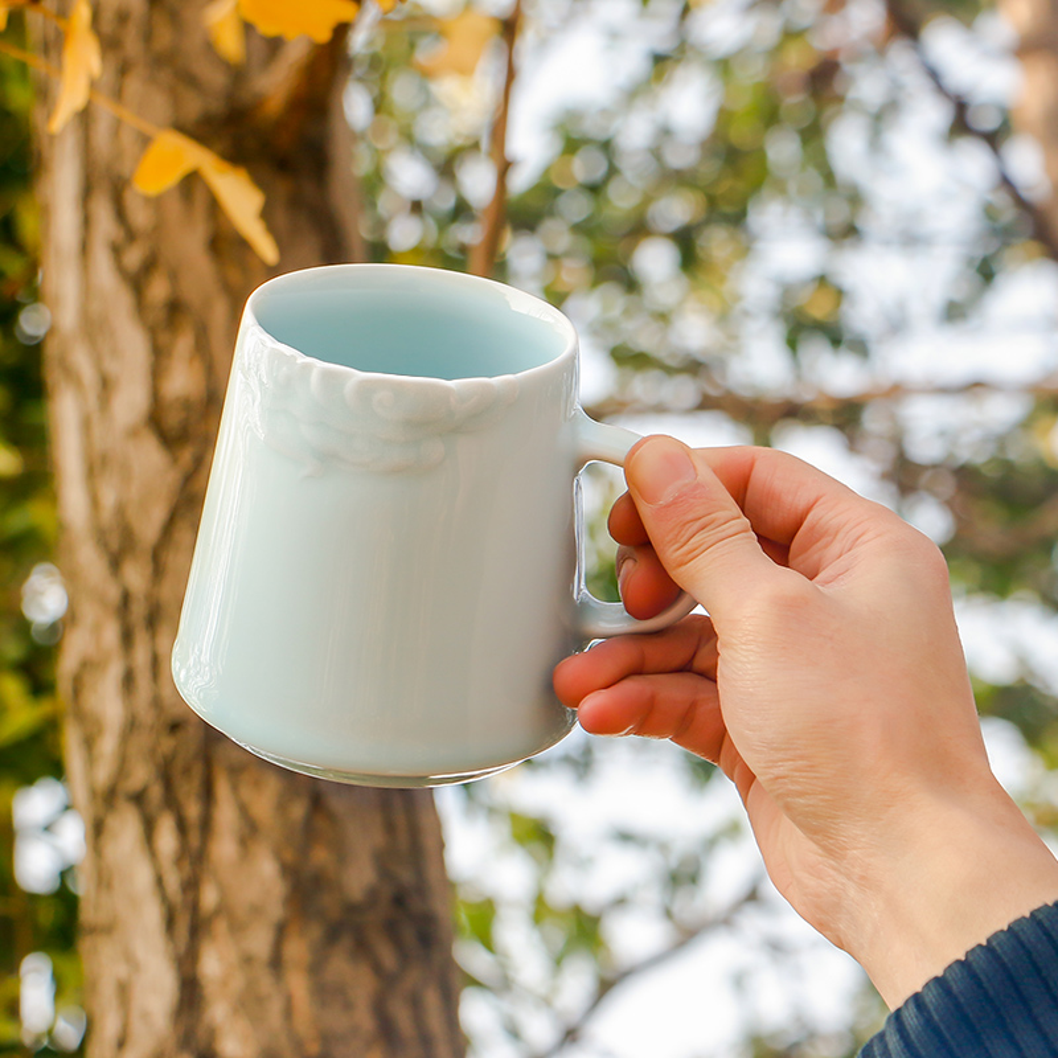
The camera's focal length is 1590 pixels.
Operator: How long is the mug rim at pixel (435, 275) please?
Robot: 7.8 cm
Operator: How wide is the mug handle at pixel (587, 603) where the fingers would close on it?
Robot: 3.0 cm
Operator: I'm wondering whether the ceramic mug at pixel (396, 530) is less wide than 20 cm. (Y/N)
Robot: Y
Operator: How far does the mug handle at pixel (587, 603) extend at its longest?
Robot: 5.4 cm
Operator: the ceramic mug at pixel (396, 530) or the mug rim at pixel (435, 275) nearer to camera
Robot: The ceramic mug
